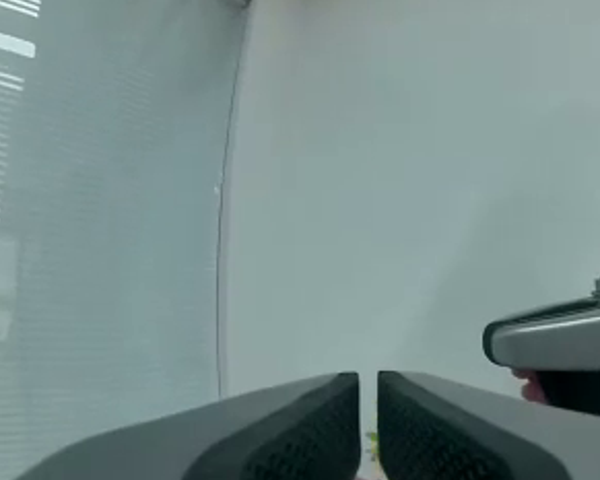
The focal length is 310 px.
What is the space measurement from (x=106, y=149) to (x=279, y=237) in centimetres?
61.5

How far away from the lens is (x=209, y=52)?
1.01m

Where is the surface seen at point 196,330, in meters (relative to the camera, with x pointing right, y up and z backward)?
(-0.312, -0.270, -0.931)

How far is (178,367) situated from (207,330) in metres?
0.14

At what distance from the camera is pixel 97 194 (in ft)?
2.58

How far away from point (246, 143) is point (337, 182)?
1.156 ft

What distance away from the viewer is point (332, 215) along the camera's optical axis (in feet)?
3.30

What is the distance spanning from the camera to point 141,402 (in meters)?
0.80

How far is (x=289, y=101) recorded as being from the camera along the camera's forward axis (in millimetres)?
1222

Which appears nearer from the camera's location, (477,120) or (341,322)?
(477,120)

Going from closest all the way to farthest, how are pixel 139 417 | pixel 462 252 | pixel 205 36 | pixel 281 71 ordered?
1. pixel 462 252
2. pixel 139 417
3. pixel 205 36
4. pixel 281 71

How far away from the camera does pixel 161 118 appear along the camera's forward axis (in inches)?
35.61

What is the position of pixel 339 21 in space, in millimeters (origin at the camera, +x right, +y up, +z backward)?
(128, 915, -1126)

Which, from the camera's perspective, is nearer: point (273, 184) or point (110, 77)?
point (110, 77)

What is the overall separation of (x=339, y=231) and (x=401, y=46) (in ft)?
2.17

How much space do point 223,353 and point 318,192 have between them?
23.94 inches

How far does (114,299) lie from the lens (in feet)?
2.61

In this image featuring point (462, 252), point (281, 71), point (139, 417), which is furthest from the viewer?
point (281, 71)

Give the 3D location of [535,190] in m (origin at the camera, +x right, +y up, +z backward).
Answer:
(0.525, 0.109, -0.567)

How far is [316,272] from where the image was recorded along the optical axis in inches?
40.68

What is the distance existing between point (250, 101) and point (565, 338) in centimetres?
116.5

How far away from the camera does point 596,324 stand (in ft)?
0.40

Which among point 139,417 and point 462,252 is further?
point 139,417
